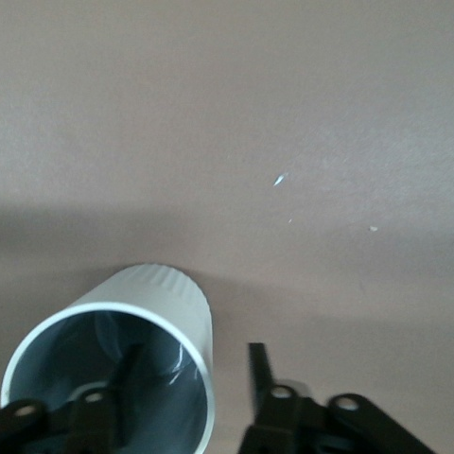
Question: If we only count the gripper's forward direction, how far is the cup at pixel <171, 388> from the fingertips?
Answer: Around 2.9 centimetres.

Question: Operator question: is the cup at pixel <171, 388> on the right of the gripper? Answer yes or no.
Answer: No.

